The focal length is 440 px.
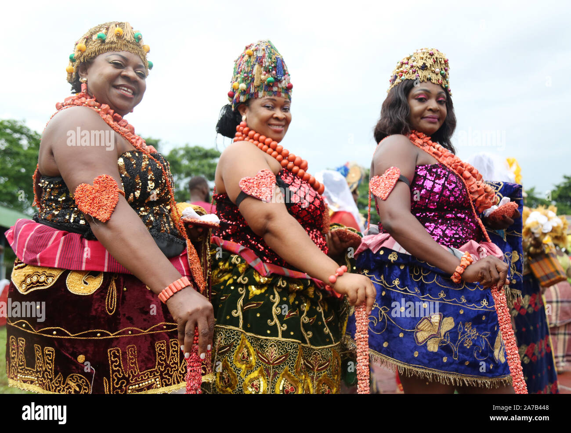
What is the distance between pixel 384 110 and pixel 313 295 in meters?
1.17

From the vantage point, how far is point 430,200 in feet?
7.50

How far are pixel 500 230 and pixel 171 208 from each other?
1.97 meters

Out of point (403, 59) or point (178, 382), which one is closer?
point (178, 382)

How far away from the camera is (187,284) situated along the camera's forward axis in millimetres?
1511

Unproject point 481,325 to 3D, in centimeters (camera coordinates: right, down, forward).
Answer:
(98, 55, 223)

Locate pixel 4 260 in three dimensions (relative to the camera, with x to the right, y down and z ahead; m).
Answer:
(-11.54, 1.81, 18.25)

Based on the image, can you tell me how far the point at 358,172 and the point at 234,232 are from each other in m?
4.88

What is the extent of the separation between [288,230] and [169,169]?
23.3 inches

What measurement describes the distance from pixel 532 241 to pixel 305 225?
2534mm

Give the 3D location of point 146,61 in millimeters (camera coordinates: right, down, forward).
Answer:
(-604, -674, 1929)

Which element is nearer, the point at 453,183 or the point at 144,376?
the point at 144,376

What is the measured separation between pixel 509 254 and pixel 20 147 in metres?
19.2

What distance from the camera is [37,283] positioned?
1.63 metres

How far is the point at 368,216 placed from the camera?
2.75 metres

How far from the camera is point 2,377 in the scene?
186 inches

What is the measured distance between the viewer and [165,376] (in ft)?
5.59

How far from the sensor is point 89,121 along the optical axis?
166cm

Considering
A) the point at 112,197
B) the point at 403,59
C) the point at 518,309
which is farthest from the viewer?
the point at 518,309

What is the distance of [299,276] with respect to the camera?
6.77 ft

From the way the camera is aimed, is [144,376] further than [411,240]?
No

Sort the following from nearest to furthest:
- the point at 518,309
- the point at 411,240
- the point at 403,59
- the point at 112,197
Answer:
the point at 112,197, the point at 411,240, the point at 403,59, the point at 518,309

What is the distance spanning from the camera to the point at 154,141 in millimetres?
21984
